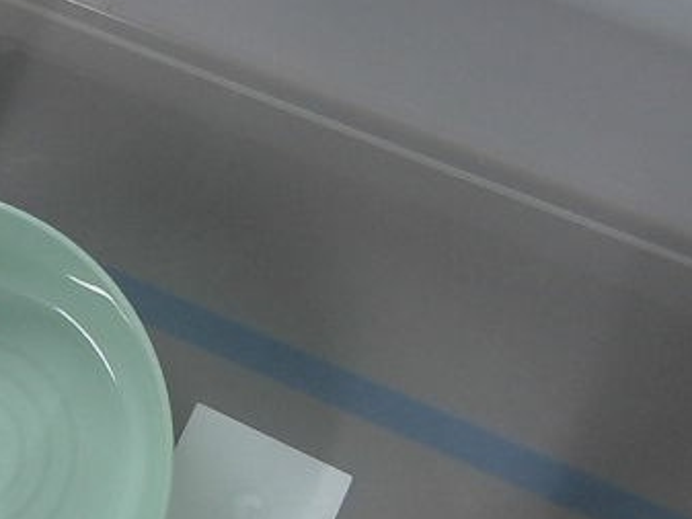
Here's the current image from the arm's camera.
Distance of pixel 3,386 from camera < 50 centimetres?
yes
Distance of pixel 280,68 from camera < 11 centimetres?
no
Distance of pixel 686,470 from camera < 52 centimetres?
yes
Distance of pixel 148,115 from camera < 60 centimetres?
yes
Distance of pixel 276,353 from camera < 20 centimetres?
no
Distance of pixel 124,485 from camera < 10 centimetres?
no
